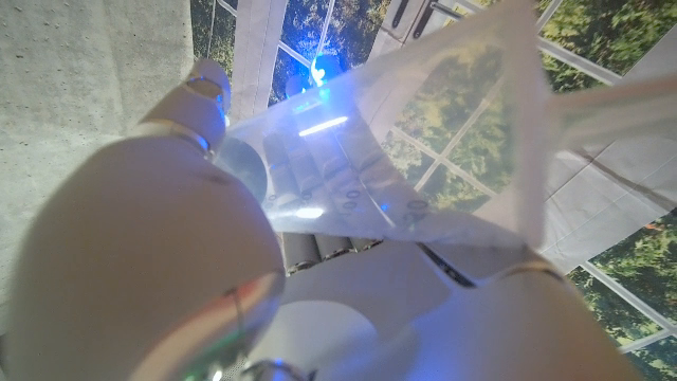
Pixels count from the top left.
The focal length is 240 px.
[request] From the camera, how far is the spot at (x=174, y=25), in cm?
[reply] It's roughly 71.9 cm from the lens.
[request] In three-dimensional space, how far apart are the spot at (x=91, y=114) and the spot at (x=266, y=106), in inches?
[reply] I get 21.0 in.
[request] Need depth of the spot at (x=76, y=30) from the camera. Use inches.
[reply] It's 22.8 in away.
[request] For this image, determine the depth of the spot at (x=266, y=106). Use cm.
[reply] Its depth is about 65.4 cm.
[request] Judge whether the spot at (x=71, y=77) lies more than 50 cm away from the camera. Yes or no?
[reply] yes
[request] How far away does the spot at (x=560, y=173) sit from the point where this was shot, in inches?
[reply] Somewhere near 14.0 in.
